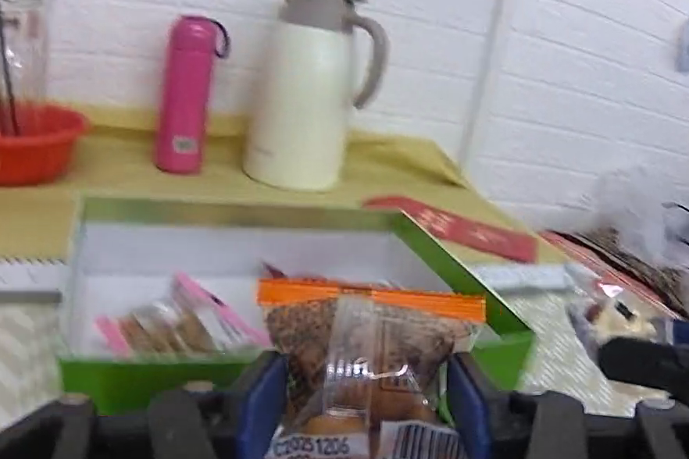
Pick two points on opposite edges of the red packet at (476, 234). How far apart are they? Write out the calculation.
Actual size ~ 22.6 cm
Edge pixels: (367, 201), (536, 252)
Size in pixels = sqrt((536 - 367)**2 + (252 - 201)**2) = 177 px
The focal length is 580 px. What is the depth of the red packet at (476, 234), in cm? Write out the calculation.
Depth = focal length * actual size / size in pixels = 580 * 22.6 / 177 = 74.1 cm
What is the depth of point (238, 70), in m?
0.784
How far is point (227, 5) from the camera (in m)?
0.739
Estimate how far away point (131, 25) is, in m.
0.696
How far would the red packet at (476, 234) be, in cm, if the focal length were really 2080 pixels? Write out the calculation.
Depth = focal length * actual size / size in pixels = 2080 * 22.6 / 177 = 265.6 cm
